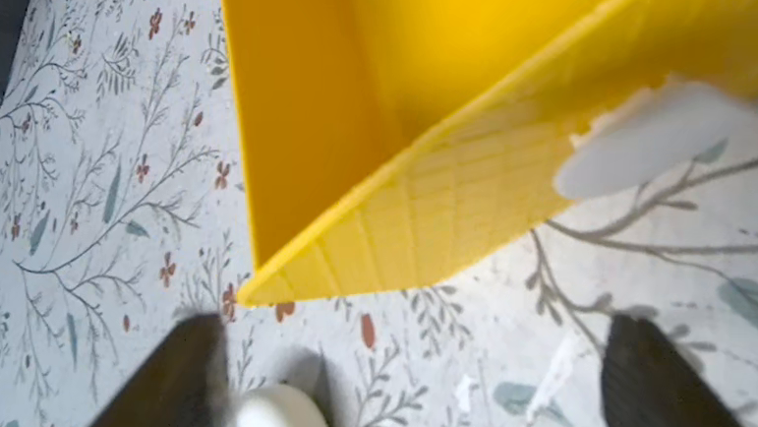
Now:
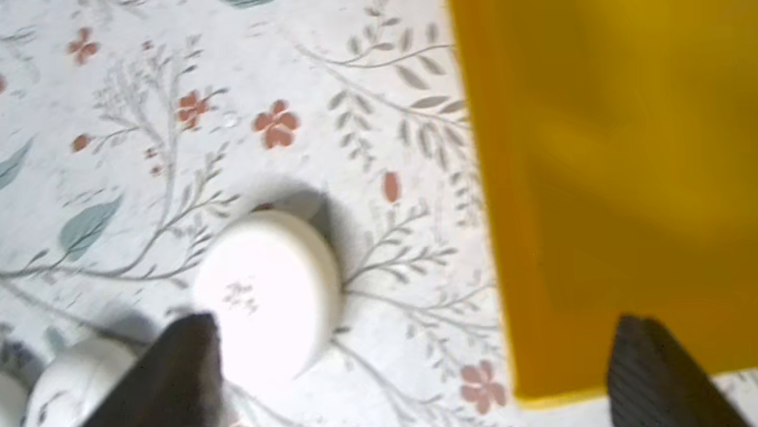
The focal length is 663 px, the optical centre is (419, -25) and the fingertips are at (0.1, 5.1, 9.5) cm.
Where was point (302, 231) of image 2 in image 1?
[291, 402]
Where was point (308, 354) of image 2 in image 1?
out of view
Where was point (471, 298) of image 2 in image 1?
out of view
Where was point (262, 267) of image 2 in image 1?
out of view
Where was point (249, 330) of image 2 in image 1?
out of view
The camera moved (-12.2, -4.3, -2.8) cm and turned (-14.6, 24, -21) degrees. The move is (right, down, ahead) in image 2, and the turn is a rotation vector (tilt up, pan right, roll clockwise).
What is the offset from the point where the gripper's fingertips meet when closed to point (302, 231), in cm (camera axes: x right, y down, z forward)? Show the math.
Match in image 1: (291, 402)
Lens distortion: small
Without the rotation = (291, 402) rotated by (14.6, -24, 21) degrees = (-143, 130)
Disparity in x = -143 − 302 = -445 px
Pixels from centre = -143 − 419 = -562 px
Depth = (focal length × move right − pixels from centre × move ahead) ÷ disparity = (663 × (-12.2) − (-562) × (-2.8)) ÷ (-445) = (-8088.6 − 1573.6) ÷ (-445) = -9662.2 ÷ (-445) = 21.7 cm
Right of the camera ≈ -3.8 cm
Down from the camera ≈ 7.8 cm
Offset = (right, down, depth) − fingertips = (-3.8, 7.8, 21.7) − (0.1, 5.1, 9.5) = (-3.9, 2.7, 12.2) cm
Between the fingers? no
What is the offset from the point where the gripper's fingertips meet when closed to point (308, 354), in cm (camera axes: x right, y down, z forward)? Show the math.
Match in image 1: out of view, so can't triangulate
Depth ≈ 20.4 cm
Right of the camera ≈ -3.4 cm
Down from the camera ≈ 10.9 cm
Offset = (right, down, depth) − fingertips = (-3.4, 10.9, 20.4) − (0.1, 5.1, 9.5) = (-3.5, 5.8, 10.9) cm
Between the fingers? no
